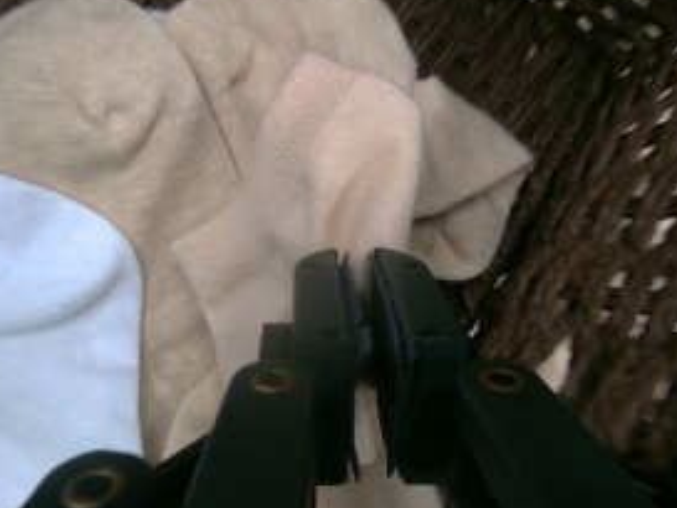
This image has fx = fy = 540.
The depth of the pale peach sock at [326, 174] is 13 cm.
The camera's distance to the point at [152, 1] is greater than its distance to the tan sock at [65, 100] by 4 cm.
Of the point at [58, 85] and the point at [524, 125], the more remote from the camera is the point at [524, 125].
As for the point at [410, 298] and the point at [412, 38], the farther away is the point at [412, 38].
The 3D distance between the tan sock at [65, 100] and the pale peach sock at [326, 174] comes to 7 cm.
